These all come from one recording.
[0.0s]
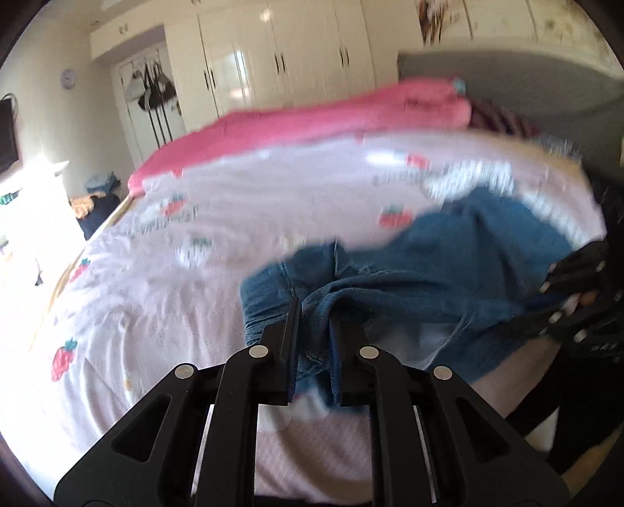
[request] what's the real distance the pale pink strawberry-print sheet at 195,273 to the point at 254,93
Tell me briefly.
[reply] ~104.2 inches
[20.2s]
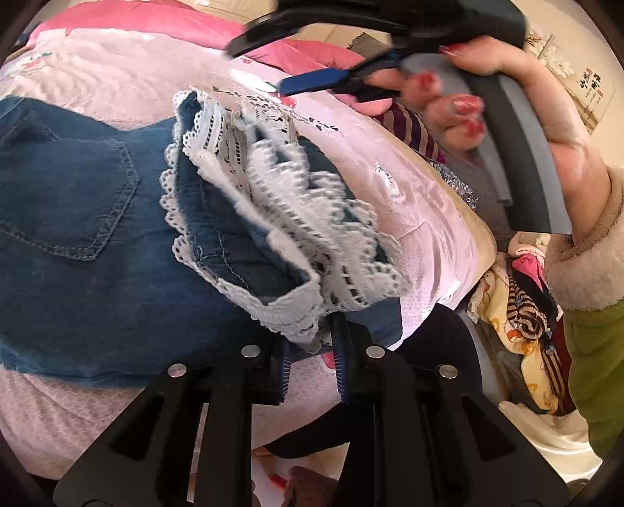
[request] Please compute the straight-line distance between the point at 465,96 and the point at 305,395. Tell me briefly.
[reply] About 7.7 inches.
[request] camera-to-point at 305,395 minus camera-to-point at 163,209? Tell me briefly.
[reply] The point at 305,395 sits 1.2 inches further back.
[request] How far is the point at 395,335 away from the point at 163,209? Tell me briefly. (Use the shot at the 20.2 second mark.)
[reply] The distance is about 6.3 inches.
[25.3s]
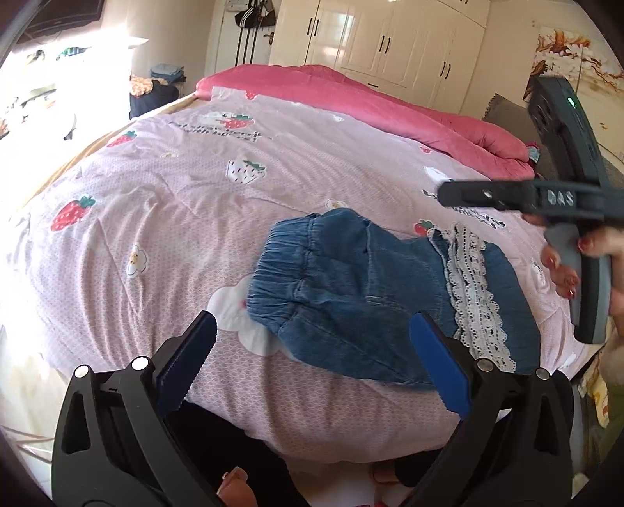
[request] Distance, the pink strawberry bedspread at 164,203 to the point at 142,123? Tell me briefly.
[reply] Straight line: 14.0 inches.
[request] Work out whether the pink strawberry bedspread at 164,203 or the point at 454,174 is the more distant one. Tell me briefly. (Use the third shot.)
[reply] The more distant is the point at 454,174.
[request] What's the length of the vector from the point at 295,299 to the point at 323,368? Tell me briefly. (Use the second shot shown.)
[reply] It's about 3.7 inches.
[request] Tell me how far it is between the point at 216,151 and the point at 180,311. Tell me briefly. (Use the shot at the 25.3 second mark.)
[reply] Roughly 11.9 inches.
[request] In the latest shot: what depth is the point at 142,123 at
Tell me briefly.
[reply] That's 15.9 inches.
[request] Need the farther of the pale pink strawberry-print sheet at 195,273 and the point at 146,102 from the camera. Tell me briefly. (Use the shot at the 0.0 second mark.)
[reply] Looks like the point at 146,102.
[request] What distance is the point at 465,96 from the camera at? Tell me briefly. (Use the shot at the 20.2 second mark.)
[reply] 3.2 inches from the camera.
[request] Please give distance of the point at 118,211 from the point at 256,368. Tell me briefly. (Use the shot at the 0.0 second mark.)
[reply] My estimate is 32.9 inches.
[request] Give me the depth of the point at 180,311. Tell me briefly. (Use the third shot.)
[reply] Roughly 7.0 inches.
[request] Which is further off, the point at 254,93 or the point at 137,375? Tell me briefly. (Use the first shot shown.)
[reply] The point at 254,93, by depth.
